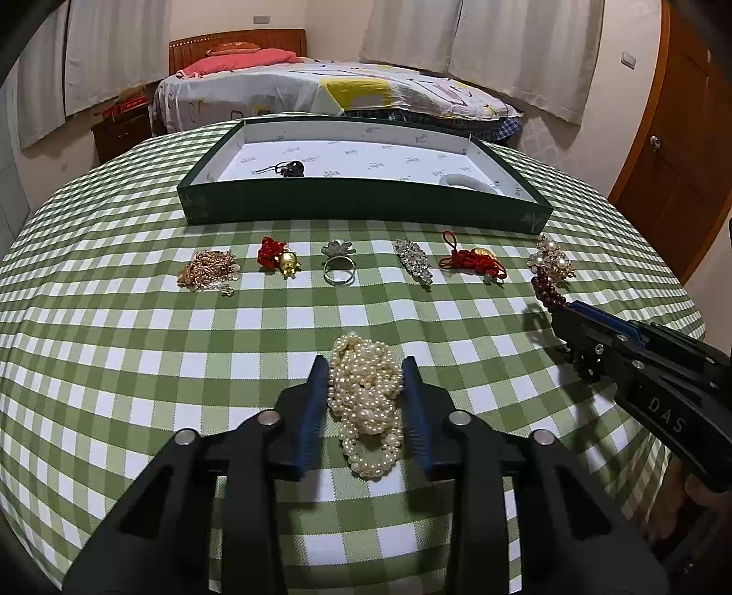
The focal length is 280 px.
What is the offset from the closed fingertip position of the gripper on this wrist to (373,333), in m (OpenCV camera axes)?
(0.004, -0.015, 0.016)

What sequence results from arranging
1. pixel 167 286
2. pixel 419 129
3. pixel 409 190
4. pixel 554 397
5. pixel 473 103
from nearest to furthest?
pixel 554 397 < pixel 167 286 < pixel 409 190 < pixel 419 129 < pixel 473 103

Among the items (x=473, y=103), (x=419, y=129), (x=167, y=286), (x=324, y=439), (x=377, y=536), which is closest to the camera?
(x=377, y=536)

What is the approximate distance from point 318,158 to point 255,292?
0.680 ft

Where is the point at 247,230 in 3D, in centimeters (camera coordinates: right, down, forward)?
(-8.8, -4.8, 19.3)

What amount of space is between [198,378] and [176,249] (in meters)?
0.110

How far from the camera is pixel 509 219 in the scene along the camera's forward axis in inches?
8.87

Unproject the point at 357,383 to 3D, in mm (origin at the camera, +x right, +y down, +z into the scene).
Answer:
(-3, 37, 117)

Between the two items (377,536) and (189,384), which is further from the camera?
(189,384)

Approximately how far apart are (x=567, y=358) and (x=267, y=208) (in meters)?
0.235

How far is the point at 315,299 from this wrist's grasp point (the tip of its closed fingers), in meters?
0.051

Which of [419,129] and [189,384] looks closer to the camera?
[189,384]

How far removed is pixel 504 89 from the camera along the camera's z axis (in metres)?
1.161

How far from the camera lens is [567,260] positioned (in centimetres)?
19.5

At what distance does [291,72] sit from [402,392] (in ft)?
2.865

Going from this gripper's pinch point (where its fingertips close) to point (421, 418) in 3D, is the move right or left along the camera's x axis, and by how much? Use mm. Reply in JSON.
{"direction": "right", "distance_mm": 17}

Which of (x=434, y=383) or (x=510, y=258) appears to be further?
(x=510, y=258)

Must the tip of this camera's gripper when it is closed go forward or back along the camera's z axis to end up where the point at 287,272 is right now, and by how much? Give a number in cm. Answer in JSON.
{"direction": "forward", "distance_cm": 3.6}

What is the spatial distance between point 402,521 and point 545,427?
88 millimetres

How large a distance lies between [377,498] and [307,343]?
0.266 ft

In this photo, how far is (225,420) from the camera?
4.15 inches

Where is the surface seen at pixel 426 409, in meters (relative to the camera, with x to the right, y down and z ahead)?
(0.019, 0.036, 0.083)

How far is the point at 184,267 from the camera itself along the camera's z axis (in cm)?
15.7

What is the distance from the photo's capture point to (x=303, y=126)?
0.322 m

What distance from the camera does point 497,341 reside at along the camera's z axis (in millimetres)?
152

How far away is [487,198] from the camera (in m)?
0.206

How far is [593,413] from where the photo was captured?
11.8 centimetres
